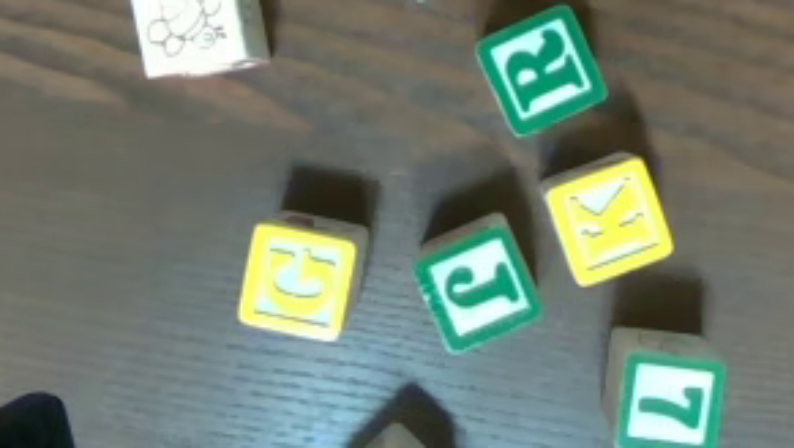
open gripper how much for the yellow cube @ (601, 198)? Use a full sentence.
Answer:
The estimated width of the yellow cube @ (601, 198) is 1.2 inches.
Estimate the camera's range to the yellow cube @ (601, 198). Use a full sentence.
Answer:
From where the picture was taken, the yellow cube @ (601, 198) is about 10.1 inches away.
